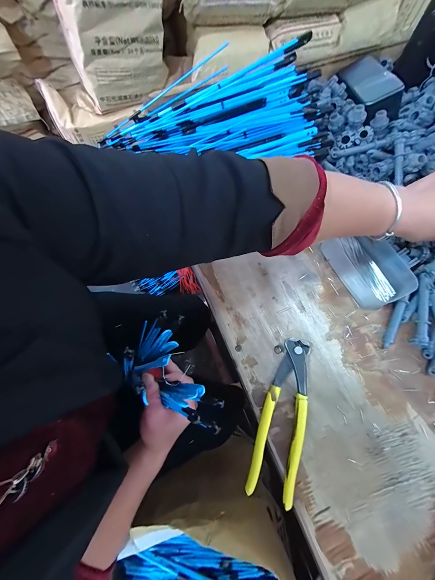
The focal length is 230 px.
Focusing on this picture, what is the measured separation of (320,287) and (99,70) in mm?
1382

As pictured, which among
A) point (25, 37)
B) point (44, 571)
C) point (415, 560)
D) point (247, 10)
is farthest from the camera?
point (25, 37)

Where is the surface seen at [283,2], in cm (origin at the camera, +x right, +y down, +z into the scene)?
(30.2, -130.8, 105.4)

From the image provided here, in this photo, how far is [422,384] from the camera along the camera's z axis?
0.900ft

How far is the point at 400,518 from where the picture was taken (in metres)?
0.232

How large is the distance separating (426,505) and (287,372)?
0.181m

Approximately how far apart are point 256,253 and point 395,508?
0.317 meters

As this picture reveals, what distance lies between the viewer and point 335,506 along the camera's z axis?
0.235 metres

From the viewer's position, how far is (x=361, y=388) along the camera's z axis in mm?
275

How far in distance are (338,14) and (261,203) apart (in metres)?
1.843

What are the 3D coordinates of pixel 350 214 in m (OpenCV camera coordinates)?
(0.133, -0.076, 0.232)

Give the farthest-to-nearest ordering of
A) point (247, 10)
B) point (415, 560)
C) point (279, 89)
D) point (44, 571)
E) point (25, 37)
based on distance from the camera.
point (25, 37)
point (247, 10)
point (279, 89)
point (415, 560)
point (44, 571)

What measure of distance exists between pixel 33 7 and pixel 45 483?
1.984 meters

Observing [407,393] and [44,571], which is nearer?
[44,571]

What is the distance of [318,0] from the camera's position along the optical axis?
43.23 inches

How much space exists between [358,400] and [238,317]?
169 mm

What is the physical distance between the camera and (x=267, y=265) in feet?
1.092

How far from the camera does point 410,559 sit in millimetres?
221

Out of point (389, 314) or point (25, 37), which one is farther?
point (25, 37)

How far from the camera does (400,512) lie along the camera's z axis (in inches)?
9.18

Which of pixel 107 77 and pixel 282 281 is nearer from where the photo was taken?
pixel 282 281

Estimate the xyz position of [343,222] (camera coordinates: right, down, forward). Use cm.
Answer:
(13.0, -6.9, 23.8)

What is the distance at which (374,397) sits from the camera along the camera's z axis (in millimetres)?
272
